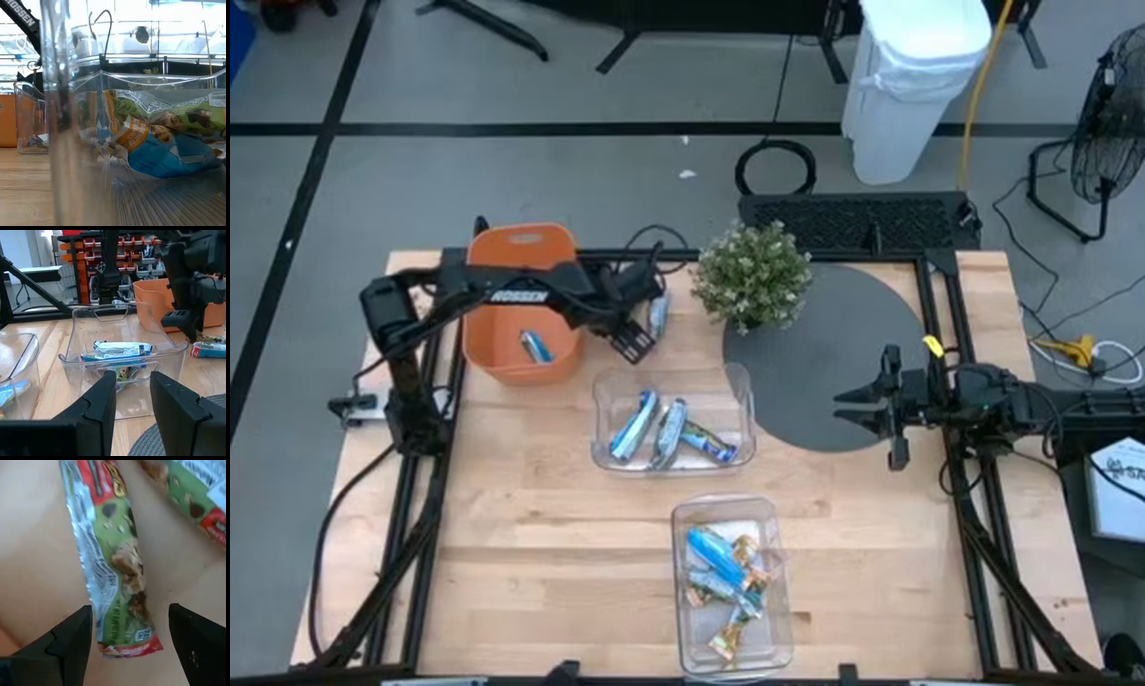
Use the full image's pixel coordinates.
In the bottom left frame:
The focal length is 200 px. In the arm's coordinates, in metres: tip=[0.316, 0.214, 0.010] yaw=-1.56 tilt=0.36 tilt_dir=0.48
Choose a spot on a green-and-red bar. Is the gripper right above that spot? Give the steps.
Green-and-red bar: at (115, 567)
Spot straight below the gripper: (129, 610)
Error right in the picture ≈ -0.007 m
Error up in the picture ≈ 0.023 m
Picture right, in the arm's axes = (cos(yaw), sin(yaw)) = (cos(-1.56), sin(-1.56)) = (0.011, -1.000)
Picture up, in the arm's axes = (-sin(yaw), cos(yaw)) = (1.000, 0.011)
Move = error right * picture right + error up * picture up = -0.007 * (0.011, -1.000) + 0.023 * (1.000, 0.011) = (0.023, 0.007) m
Target = tip + move = (0.316, 0.214) + (0.023, 0.007) = (0.339, 0.221) m
Length of the move = sqrt(0.023^2 + 0.007^2) = 0.024 m
Lined up (within 0.02 m)? 0.024 >= 0.02, so no
